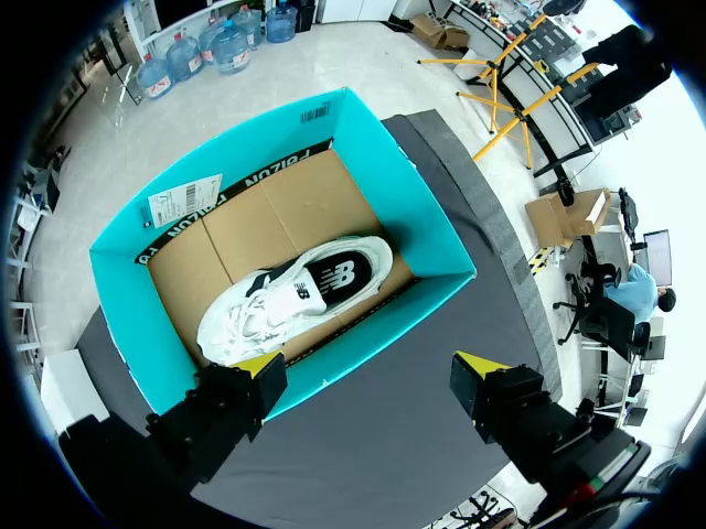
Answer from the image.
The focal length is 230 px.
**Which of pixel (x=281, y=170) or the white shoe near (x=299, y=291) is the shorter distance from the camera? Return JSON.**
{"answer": "white shoe near (x=299, y=291)"}

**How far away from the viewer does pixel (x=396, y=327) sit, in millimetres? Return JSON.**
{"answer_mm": 229}

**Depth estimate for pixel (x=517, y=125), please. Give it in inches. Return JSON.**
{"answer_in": 66.8}

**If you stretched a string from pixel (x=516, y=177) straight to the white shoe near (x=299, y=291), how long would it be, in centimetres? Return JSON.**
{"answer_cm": 201.1}

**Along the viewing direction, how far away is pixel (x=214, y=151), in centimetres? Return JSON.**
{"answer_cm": 19.4}

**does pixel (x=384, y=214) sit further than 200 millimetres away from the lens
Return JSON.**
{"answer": true}

